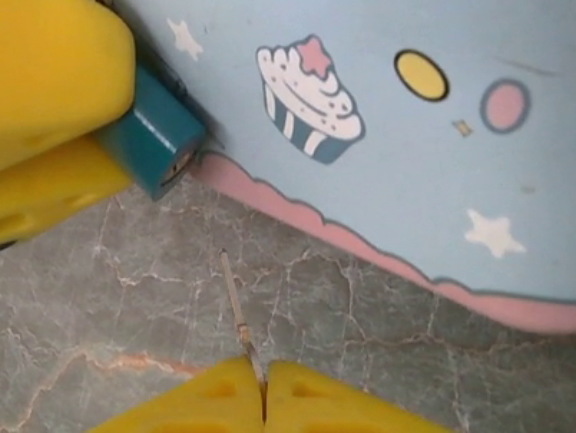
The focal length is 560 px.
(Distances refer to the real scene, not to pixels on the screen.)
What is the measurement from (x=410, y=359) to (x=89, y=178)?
0.093 m

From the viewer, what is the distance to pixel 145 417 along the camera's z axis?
74 mm

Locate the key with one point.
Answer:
(241, 320)

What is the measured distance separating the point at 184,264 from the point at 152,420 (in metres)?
0.131

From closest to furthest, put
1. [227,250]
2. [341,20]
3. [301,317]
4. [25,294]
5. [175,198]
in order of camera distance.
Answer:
1. [341,20]
2. [301,317]
3. [227,250]
4. [175,198]
5. [25,294]

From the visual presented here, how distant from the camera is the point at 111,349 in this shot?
0.686 ft

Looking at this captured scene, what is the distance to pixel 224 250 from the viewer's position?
0.193m

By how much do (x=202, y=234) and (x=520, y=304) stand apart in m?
0.145

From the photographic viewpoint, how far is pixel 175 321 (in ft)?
0.641

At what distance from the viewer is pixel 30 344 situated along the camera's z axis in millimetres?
238

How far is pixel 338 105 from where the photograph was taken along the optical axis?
0.067 meters

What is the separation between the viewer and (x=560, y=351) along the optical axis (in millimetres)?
128

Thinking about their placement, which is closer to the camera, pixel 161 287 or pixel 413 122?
pixel 413 122

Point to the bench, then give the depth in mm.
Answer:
(19, 327), 246 mm

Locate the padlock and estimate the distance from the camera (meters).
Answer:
[155, 134], 0.086 meters

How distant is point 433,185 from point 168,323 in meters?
0.149

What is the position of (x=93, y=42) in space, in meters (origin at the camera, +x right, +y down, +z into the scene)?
(-0.028, -0.025, 0.079)

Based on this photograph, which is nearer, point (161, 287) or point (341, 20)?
point (341, 20)

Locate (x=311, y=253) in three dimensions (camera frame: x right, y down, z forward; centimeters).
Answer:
(0.7, 1.1, 17.3)

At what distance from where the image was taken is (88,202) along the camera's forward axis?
0.106 m
